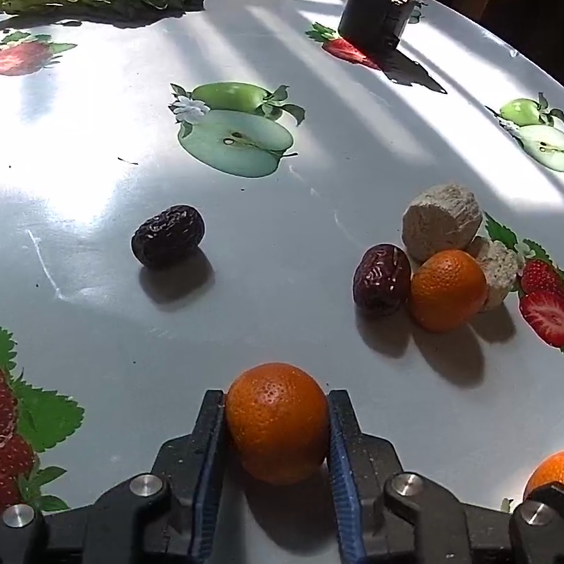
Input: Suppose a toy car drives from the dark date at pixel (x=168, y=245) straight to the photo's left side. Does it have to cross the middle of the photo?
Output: No.
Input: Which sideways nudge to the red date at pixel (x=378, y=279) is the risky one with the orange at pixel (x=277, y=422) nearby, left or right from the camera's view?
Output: Left.
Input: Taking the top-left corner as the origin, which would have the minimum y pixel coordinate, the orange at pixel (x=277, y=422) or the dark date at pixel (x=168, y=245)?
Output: The dark date.
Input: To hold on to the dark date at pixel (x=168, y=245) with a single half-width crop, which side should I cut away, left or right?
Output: Right.
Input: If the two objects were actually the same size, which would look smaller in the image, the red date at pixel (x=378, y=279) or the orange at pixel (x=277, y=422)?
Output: The red date.
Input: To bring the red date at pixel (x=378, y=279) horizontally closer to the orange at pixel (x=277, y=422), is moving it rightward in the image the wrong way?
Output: Yes.
